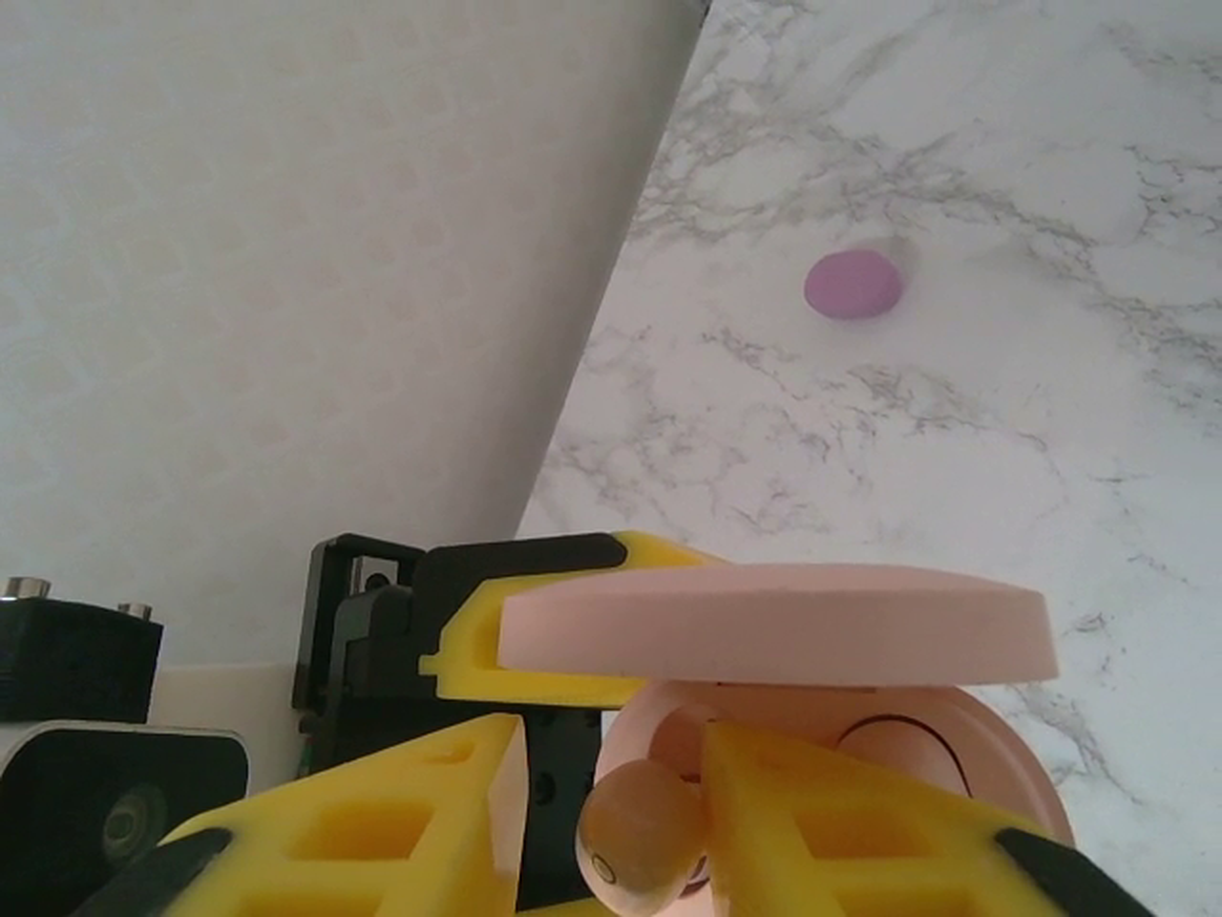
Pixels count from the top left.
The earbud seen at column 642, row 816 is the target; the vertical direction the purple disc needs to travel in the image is down.
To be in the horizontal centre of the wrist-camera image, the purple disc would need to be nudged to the left.
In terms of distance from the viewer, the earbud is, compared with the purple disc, closer.
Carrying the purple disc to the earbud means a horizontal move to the left in the frame.
